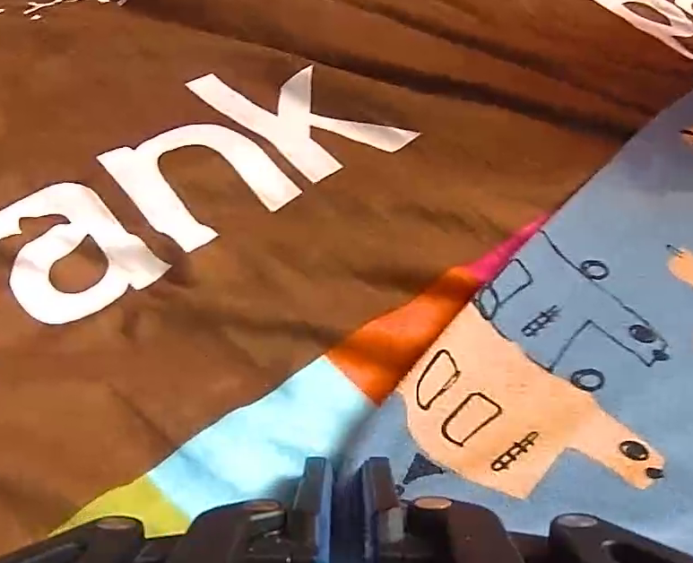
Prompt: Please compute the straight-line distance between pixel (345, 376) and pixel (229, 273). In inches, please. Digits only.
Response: 1.9

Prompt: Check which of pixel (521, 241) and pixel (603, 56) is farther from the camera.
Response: pixel (603, 56)

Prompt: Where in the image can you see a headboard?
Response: not in frame

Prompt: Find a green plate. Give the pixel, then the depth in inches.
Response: not in this picture

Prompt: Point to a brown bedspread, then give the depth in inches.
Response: (120, 71), 9.7 inches

